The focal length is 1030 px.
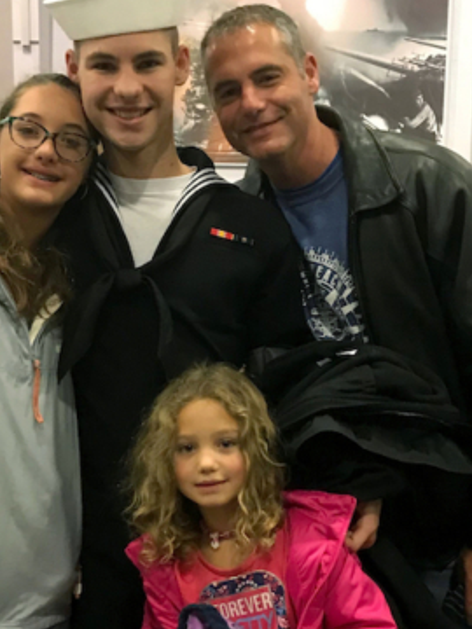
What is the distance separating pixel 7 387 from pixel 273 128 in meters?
0.66

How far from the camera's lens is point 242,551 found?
1.76 metres

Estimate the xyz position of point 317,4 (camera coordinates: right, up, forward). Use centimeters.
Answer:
(94, 364, 1269)

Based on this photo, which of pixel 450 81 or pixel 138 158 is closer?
pixel 138 158

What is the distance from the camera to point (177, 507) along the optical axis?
5.77 ft

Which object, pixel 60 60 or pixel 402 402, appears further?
pixel 60 60

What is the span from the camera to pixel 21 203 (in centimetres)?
182

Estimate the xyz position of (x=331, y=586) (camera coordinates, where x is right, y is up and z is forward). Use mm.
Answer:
(161, -459, 1724)

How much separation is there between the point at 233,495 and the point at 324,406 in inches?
8.5

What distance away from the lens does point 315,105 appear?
2.02 metres

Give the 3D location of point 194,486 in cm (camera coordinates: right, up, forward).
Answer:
(-7, -29, 171)

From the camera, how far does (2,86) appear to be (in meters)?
13.3

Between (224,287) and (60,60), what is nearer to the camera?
(224,287)

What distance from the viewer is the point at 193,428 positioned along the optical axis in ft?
5.63

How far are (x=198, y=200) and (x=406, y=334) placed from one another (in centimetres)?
45

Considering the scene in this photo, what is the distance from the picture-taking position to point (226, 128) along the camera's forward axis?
1.95 metres

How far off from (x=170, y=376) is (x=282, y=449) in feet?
0.78

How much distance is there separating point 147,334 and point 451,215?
58 cm

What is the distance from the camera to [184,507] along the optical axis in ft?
5.87

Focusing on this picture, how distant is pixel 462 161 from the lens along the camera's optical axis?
2.00 meters

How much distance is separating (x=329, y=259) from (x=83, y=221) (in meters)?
0.47
